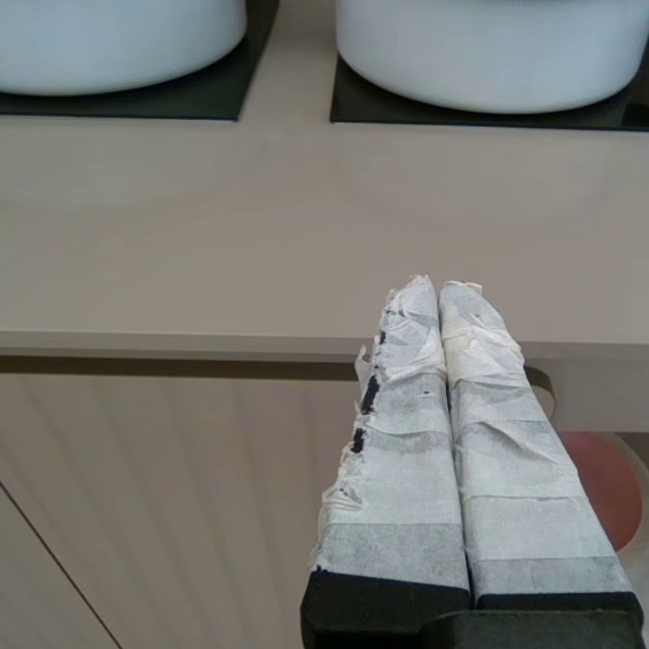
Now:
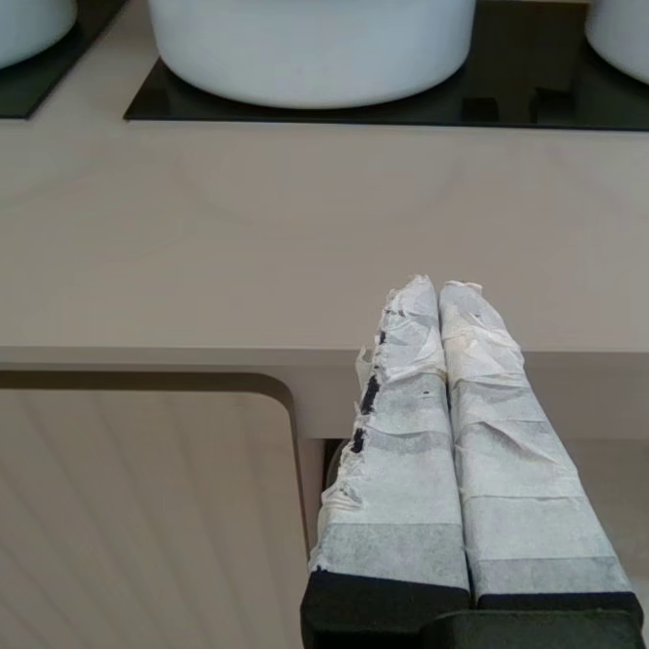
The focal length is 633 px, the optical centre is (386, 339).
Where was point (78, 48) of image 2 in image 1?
[251, 56]
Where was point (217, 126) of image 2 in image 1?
[418, 129]
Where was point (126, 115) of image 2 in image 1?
[332, 117]
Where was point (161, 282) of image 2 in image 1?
[426, 276]
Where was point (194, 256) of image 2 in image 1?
[446, 251]
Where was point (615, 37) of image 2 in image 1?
out of view
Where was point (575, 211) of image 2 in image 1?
out of view
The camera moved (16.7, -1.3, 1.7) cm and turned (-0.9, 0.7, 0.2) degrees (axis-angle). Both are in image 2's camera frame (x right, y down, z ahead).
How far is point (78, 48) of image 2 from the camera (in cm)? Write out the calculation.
Match in image 1: (251, 56)
Lens distortion: small
With the camera's turn undone = (251, 56) rotated by (0.9, -0.7, -0.2) degrees = (241, 44)
Disparity in x = 241 − 78 = 163 px
Pixels from centre = 241 − 386 = -145 px
Depth = (focal length × move right − pixels from centre × move ahead) ÷ disparity = (633 × 16.7 − (-145) × 1.7) ÷ 163 = (10571.1 − (-246.5)) ÷ 163 = 10817.6 ÷ 163 = 66.4 cm
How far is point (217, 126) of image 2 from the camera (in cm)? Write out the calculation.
Match in image 1: (418, 129)
Lens distortion: small
With the camera's turn undone = (418, 129) rotated by (0.9, -0.7, -0.2) degrees = (410, 118)
Disparity in x = 410 − 217 = 193 px
Pixels from centre = 410 − 386 = 24 px
Depth = (focal length × move right − pixels from centre × move ahead) ÷ disparity = (633 × 16.7 − 24 × 1.7) ÷ 193 = (10571.1 − 40.8) ÷ 193 = 10530.3 ÷ 193 = 54.6 cm
